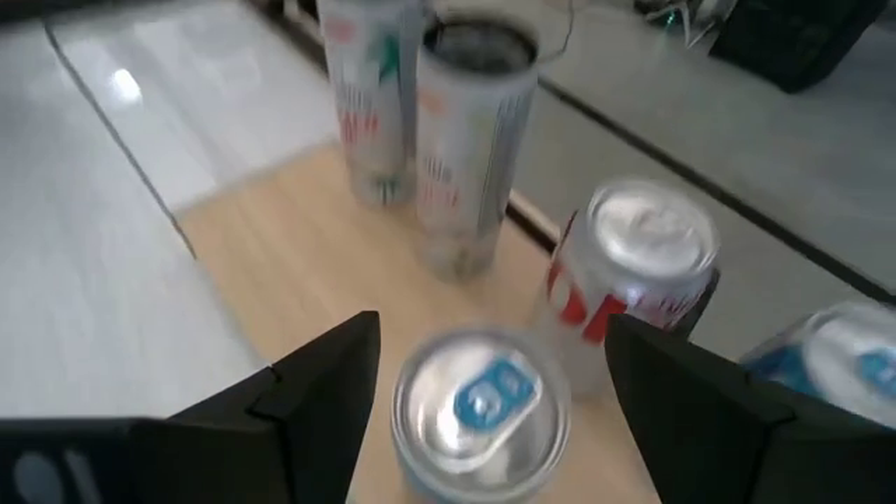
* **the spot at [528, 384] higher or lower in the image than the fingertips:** lower
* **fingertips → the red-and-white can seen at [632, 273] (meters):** 0.099
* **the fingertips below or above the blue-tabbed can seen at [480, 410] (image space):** above
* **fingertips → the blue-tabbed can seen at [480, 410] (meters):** 0.036
